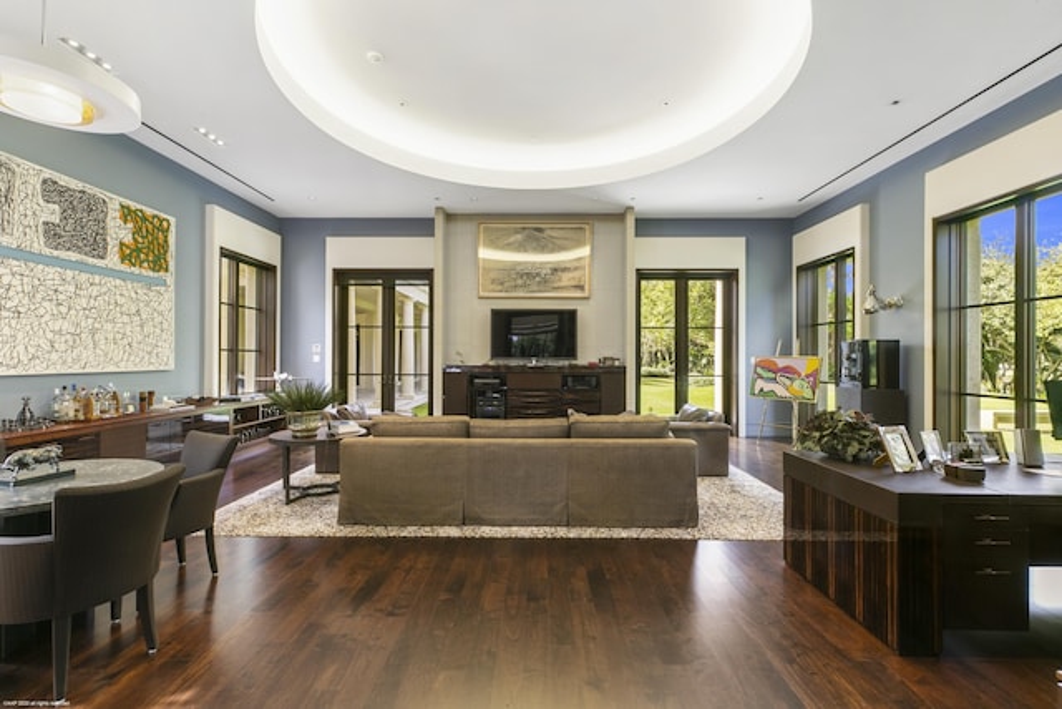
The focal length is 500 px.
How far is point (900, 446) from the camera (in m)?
2.781
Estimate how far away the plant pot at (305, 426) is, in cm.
459.8
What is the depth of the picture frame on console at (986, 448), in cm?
296.5
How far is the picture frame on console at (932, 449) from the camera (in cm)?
287.5
